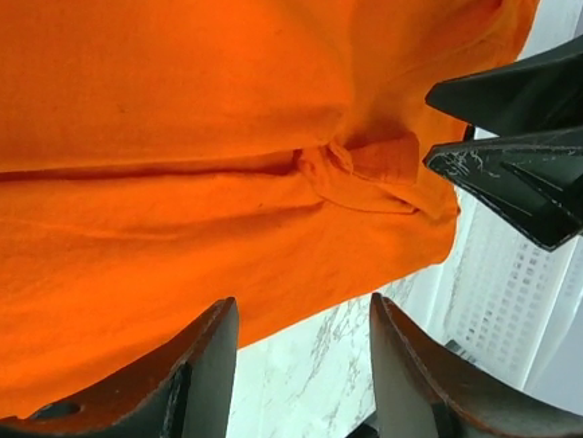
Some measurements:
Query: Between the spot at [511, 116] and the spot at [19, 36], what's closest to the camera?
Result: the spot at [19, 36]
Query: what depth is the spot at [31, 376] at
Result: 18.9 cm
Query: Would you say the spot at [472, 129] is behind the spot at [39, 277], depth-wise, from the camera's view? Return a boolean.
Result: true
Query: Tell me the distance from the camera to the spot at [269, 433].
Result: 35.4 cm
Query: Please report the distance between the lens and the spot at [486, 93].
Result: 29.4 cm
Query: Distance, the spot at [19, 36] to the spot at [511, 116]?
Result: 25.3 cm
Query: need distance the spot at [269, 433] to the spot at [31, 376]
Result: 20.4 cm
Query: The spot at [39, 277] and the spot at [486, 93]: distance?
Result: 24.3 cm
